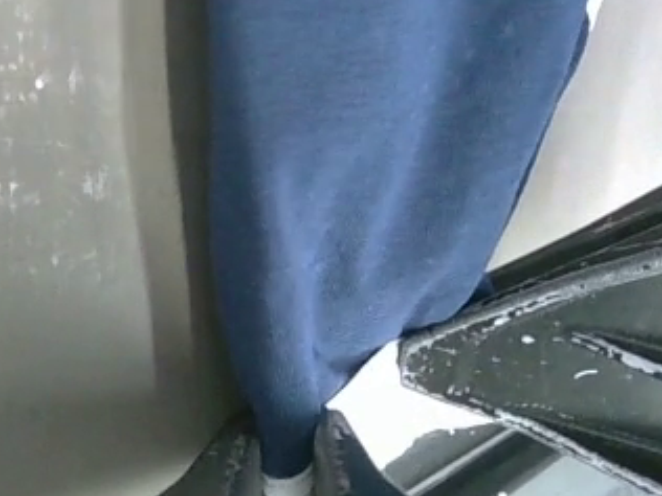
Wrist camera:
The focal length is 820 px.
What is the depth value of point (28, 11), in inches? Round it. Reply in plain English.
The distance between the lens and point (28, 11) is 4 in.

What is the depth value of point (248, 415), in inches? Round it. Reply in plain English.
The distance between the lens and point (248, 415) is 6 in.

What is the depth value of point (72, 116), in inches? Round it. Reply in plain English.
The distance between the lens and point (72, 116) is 4 in.

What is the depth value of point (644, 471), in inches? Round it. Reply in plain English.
The distance between the lens and point (644, 471) is 6 in.

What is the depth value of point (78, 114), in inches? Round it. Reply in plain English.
The distance between the lens and point (78, 114) is 4 in.

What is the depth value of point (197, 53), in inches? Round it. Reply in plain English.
The distance between the lens and point (197, 53) is 5 in.

